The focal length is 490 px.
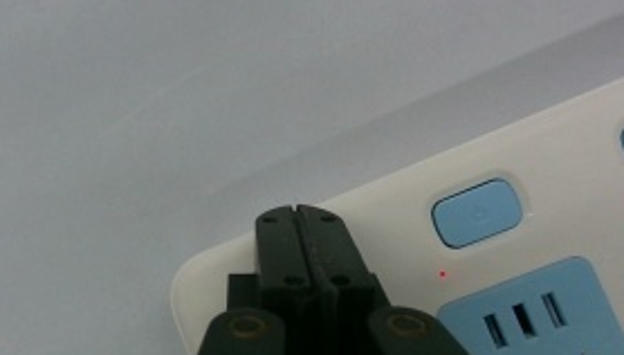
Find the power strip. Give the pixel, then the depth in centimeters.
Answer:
[566, 237], 11.0 centimeters

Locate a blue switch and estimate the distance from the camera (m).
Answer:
[476, 212], 0.112 m

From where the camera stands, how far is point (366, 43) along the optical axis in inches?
5.80

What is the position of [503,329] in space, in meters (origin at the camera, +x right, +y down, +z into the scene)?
(0.041, 0.033, 0.109)

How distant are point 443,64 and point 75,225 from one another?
122mm

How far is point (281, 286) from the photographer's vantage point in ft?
0.25

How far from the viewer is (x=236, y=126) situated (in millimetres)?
147

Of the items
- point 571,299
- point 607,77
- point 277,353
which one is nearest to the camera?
point 277,353

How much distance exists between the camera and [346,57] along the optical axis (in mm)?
147

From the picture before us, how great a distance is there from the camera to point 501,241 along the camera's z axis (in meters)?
0.11

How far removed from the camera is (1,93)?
15.3 cm

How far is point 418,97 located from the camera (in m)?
0.14

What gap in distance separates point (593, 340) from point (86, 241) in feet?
0.45

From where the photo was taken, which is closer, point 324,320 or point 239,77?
point 324,320

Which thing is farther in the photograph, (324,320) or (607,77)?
(607,77)

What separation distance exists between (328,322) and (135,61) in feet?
0.37

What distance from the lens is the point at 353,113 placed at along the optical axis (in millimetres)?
146

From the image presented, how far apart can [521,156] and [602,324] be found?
0.129 feet

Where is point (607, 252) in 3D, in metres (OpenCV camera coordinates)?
(0.062, 0.016, 0.109)
